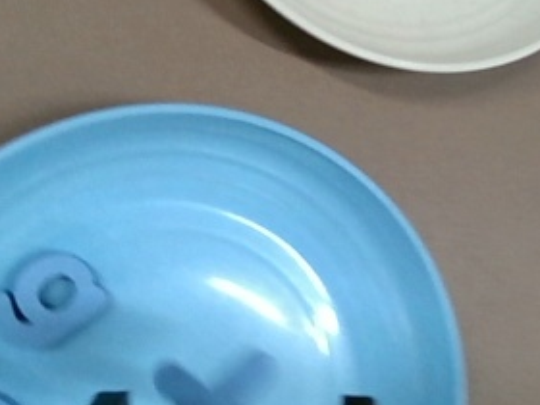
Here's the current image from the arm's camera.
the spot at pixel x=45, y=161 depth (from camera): 221 millimeters
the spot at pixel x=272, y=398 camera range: 260 millimeters
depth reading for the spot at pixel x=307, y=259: 259 millimeters
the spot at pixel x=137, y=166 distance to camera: 235 millimeters
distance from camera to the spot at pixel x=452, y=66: 257 millimeters
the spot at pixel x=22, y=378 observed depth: 234 millimeters
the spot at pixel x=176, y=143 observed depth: 235 millimeters
